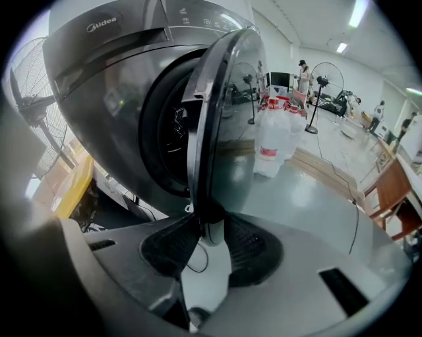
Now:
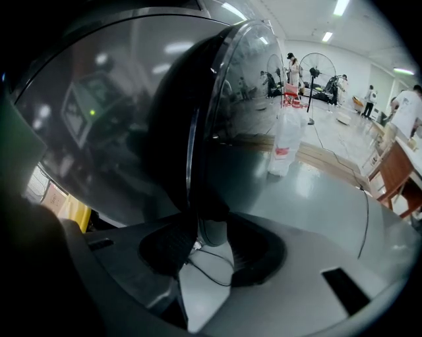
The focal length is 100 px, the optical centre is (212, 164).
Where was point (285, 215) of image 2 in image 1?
[266, 215]
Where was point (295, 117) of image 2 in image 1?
[284, 120]
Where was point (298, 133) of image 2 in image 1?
[287, 137]
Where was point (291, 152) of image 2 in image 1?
[279, 154]
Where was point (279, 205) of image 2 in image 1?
[262, 204]
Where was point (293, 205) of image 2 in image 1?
[276, 206]
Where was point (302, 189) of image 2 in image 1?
[289, 193]
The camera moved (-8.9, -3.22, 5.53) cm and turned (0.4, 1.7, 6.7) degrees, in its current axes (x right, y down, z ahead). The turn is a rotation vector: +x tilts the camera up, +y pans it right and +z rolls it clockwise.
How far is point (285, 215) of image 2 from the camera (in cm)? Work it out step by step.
Same point in image 1: (266, 215)
Lens distortion: too large to triangulate
Depth by eye: about 47.9 cm
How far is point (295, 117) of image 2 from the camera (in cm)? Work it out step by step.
Same point in image 1: (284, 120)
Lens distortion: too large to triangulate
Depth by eye: about 41.3 cm
